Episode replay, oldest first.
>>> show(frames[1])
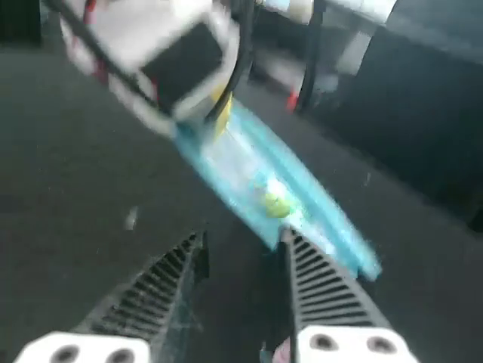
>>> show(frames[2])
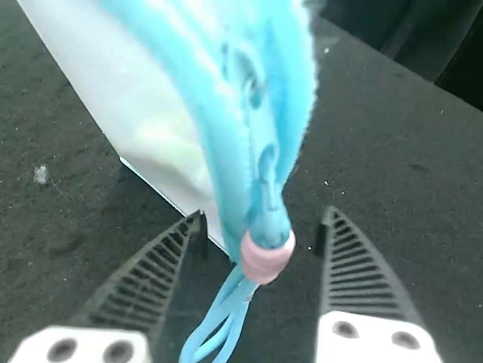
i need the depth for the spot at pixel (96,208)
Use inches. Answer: 9.5
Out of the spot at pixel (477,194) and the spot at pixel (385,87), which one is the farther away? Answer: spot at pixel (385,87)
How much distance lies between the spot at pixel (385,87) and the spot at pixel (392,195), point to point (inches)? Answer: 5.5
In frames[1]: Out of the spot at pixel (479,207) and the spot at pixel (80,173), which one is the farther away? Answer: spot at pixel (479,207)
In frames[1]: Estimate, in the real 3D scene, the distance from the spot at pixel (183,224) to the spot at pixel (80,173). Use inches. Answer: 4.2
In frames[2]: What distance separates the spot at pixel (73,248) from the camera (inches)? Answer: 8.8
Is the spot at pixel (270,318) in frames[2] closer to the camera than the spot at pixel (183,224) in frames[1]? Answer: Yes
